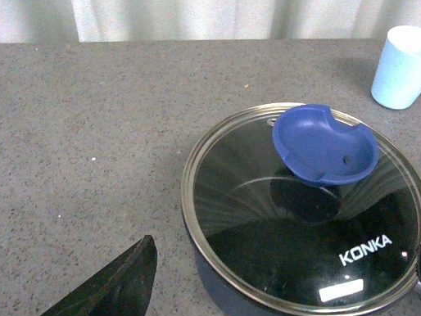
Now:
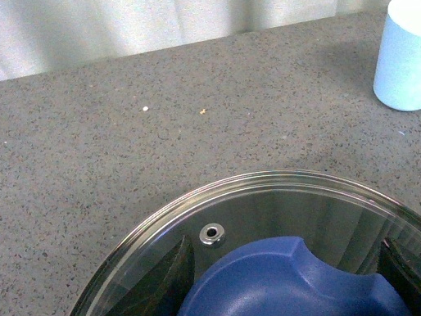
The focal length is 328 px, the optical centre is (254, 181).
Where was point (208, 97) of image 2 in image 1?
[250, 77]
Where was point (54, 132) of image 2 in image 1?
[137, 82]
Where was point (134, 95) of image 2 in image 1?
[196, 67]
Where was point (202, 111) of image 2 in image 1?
[246, 86]
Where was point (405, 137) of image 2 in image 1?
[389, 125]
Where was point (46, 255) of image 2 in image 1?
[135, 154]
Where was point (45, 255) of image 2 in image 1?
[135, 154]
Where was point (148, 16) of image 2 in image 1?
[214, 13]
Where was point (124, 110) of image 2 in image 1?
[188, 76]
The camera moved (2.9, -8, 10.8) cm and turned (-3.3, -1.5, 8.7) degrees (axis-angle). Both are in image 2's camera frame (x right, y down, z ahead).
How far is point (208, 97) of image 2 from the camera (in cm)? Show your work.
Same point in image 1: (250, 77)
Lens distortion: small
Corrected for the turn = (250, 77) rotated by (3.3, 1.5, -8.7) degrees = (241, 57)
Parallax in y = 57 - 97 = -40 px
Pixels from centre = 57 - 181 = -124 px
Depth = (focal length * move down - pixels from centre * move ahead) / parallax = (328 * (-8) - (-124) * 10.8) / (-40) = (-2624 - (-1339.2)) / (-40) = -1284.8 / (-40) = 32.1 cm
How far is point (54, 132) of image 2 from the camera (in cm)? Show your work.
Same point in image 1: (137, 82)
Lens distortion: small
Corrected for the turn = (137, 82) rotated by (3.3, 1.5, -8.7) degrees = (129, 81)
Parallax in x = 129 - 54 = 75 px
Pixels from centre = 129 - 254 = -125 px
Depth = (focal length * move right - pixels from centre * move ahead) / parallax = (328 * 2.9 - (-125) * 10.8) / 75 = (951.2 - (-1350)) / 75 = 2301.2 / 75 = 30.7 cm
